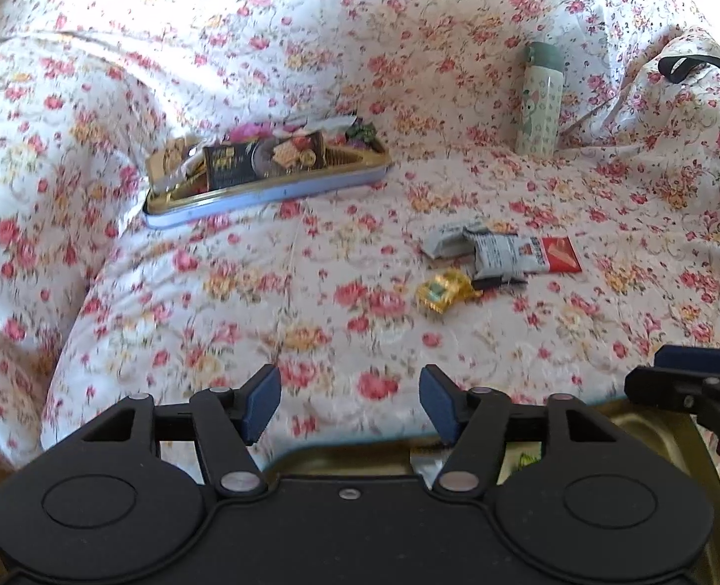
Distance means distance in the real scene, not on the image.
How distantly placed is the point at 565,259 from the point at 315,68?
41.6cm

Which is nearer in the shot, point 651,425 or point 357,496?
point 357,496

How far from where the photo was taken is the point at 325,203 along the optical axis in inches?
15.48

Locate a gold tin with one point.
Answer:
(656, 439)

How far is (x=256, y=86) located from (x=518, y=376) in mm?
520

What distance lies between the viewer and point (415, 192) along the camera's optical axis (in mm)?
408

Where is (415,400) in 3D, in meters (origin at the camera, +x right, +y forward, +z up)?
(0.035, 0.226, -0.068)

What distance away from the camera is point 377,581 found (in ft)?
0.130

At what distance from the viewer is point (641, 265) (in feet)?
1.018

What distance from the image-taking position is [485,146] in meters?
0.534

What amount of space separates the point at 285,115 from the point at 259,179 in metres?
0.213

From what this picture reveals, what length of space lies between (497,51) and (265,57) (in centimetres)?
34.9

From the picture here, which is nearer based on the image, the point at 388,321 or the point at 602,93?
the point at 388,321

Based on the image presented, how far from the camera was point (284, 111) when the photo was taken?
525 mm

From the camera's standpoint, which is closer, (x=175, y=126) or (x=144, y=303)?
(x=144, y=303)

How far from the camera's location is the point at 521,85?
500 millimetres

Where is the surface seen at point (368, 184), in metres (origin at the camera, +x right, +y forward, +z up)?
(0.011, 0.417, 0.125)

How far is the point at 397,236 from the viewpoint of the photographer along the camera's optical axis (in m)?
0.355
